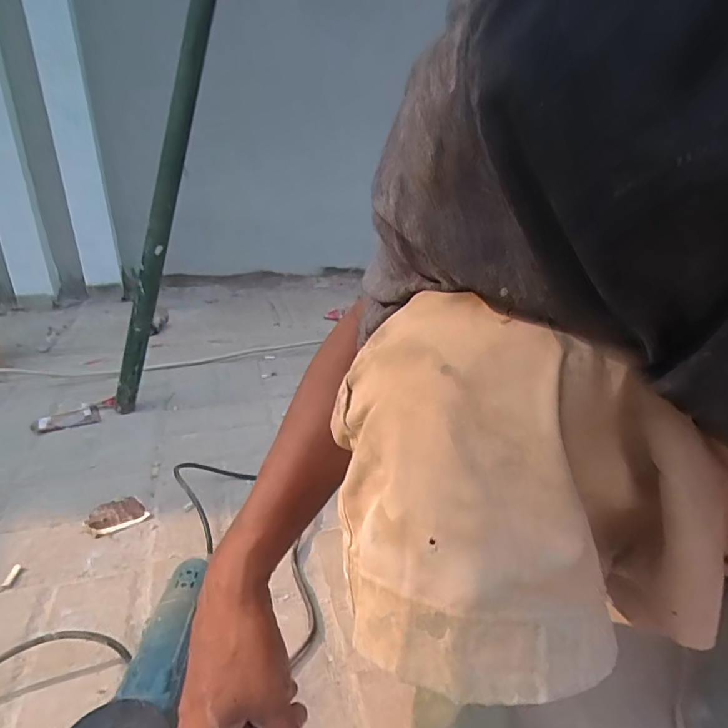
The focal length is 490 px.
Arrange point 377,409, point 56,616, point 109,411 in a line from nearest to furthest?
point 377,409, point 56,616, point 109,411

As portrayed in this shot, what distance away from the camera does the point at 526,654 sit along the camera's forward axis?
0.17 meters

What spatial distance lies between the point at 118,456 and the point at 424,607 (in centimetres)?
82.9

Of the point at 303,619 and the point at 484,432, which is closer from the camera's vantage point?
the point at 484,432

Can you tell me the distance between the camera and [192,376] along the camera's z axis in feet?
3.86

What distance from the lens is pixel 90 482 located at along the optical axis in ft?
2.58

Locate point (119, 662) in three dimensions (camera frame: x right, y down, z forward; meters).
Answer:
(-0.260, 0.318, 0.517)

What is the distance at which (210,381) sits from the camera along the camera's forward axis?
3.826ft

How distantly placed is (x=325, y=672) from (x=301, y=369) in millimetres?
775

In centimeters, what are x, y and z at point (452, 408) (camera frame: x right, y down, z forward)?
(3.2, 1.6, 17.4)

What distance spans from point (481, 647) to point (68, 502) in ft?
2.52

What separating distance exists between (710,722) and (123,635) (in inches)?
23.57

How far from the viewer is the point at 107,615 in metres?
0.57

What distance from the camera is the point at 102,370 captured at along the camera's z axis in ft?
3.82

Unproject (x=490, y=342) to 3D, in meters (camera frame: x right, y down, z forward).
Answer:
(0.045, -0.008, 0.174)

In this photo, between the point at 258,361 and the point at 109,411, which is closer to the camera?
the point at 109,411

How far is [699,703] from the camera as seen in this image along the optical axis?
45.2 cm

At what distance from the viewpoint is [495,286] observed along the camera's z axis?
16.5cm

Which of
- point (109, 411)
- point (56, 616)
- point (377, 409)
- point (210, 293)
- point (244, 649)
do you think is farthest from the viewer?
point (210, 293)

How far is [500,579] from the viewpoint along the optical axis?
0.551 feet

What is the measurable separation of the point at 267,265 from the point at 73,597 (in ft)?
4.77

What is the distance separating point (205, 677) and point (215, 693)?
11 mm

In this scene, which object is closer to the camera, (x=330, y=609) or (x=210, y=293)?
(x=330, y=609)
